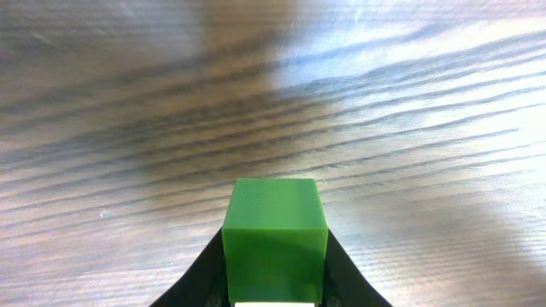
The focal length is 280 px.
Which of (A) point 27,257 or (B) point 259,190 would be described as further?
(A) point 27,257

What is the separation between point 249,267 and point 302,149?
77 millimetres

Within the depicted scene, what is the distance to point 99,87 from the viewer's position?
12.3 cm

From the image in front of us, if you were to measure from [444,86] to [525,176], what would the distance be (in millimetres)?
78

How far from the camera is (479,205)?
0.162m

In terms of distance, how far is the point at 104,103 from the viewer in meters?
0.125

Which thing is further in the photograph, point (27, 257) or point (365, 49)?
point (27, 257)

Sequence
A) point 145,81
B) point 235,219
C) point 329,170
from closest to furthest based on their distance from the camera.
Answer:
point 235,219 < point 145,81 < point 329,170

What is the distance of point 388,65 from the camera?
130 mm

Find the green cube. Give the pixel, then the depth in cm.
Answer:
[275, 234], 6.9 cm

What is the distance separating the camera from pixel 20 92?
0.121 meters

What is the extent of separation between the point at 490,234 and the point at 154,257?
0.200 m

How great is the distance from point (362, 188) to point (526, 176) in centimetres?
9.6

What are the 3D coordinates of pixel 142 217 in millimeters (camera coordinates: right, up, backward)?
(-68, -32, -146)

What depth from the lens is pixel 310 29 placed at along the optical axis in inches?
4.81

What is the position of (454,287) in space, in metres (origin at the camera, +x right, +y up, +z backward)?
(0.120, -0.086, -0.182)

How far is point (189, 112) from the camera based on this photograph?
0.426 ft

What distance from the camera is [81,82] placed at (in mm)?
121
